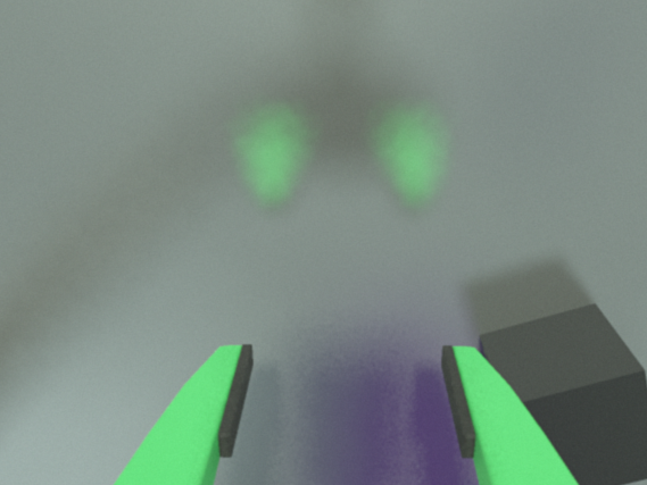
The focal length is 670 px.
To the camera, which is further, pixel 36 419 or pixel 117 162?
pixel 36 419

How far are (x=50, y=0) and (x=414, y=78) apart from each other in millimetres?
88

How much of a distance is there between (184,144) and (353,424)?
9.9cm

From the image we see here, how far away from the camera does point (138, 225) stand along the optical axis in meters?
0.182

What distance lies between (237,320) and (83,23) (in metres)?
0.087

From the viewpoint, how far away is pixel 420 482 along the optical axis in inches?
8.43

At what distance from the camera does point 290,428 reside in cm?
20.7

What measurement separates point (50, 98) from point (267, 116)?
54 mm

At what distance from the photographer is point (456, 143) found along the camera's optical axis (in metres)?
0.171

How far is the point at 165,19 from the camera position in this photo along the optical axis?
6.34 inches

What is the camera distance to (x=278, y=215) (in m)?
0.180

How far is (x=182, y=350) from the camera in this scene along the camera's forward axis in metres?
0.197

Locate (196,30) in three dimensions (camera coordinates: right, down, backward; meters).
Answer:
(-0.030, -0.051, -0.162)

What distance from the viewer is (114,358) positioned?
19.8 centimetres

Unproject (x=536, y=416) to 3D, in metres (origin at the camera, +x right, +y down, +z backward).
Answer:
(0.053, 0.043, -0.162)

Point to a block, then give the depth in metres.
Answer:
(581,394), 0.159 metres
